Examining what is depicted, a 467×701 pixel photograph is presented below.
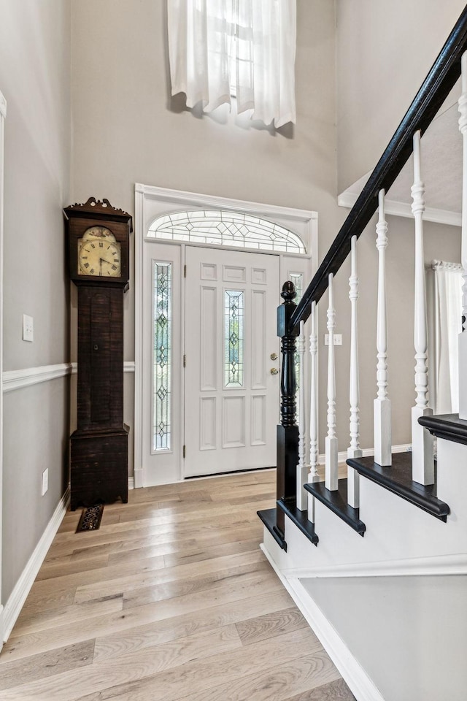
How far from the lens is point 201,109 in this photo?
9.24 ft

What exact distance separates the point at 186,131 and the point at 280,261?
1324mm

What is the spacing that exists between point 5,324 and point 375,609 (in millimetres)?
1628

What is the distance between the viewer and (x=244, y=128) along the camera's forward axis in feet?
9.67

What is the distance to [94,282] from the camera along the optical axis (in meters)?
2.37

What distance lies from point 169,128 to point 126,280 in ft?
4.50

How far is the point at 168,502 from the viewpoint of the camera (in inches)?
93.9

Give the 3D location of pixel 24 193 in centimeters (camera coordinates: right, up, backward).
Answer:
(-97, 73, -156)

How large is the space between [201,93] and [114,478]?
3.06m

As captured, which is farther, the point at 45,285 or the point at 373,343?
the point at 373,343

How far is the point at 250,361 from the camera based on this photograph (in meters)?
2.97

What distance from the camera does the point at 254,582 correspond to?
1538mm

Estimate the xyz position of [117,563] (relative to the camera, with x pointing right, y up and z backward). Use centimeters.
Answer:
(-59, -107, -169)

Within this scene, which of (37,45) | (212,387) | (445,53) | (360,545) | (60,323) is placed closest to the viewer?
(445,53)

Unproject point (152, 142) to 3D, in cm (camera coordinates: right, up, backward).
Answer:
(-65, 168, -269)

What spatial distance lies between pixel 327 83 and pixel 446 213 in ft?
5.81

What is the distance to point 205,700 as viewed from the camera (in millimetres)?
1023

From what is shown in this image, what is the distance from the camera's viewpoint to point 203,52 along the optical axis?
2693 mm

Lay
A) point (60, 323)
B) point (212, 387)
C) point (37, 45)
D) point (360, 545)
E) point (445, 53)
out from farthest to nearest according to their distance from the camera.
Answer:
point (212, 387)
point (60, 323)
point (37, 45)
point (360, 545)
point (445, 53)

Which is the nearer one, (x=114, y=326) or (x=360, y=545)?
(x=360, y=545)

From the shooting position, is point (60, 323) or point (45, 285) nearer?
point (45, 285)

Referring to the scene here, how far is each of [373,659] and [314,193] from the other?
3268 mm

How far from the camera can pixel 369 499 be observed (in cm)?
101
